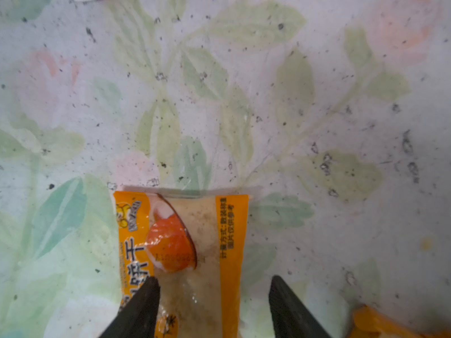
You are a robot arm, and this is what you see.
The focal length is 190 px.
Q: Hey, is the hand aimed at the orange snack packet at <182, 234> to within about 0.5 in? Reply YES or NO.
A: NO
Q: How far away does the orange snack packet at <182, 234> sit from the point where this was shot in inches?
A: The depth of the orange snack packet at <182, 234> is 3.8 in.
